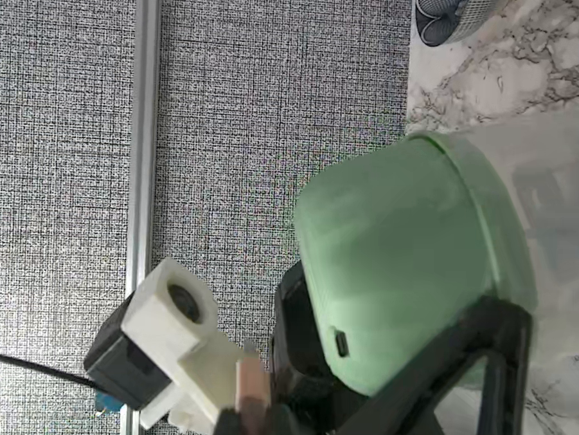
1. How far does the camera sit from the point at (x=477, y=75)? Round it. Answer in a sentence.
Judging by eye, the point at (x=477, y=75) is 0.49 m from the camera.
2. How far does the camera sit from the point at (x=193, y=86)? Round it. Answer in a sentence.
Judging by eye, the point at (x=193, y=86) is 0.66 m from the camera.
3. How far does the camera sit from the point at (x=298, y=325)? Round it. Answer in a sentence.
Judging by eye, the point at (x=298, y=325) is 0.21 m from the camera.
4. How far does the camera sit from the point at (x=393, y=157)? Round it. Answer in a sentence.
Judging by eye, the point at (x=393, y=157) is 0.15 m from the camera.
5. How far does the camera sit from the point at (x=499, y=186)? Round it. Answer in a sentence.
Judging by eye, the point at (x=499, y=186) is 0.14 m from the camera.
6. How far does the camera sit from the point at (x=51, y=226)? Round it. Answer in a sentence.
Judging by eye, the point at (x=51, y=226) is 0.64 m from the camera.
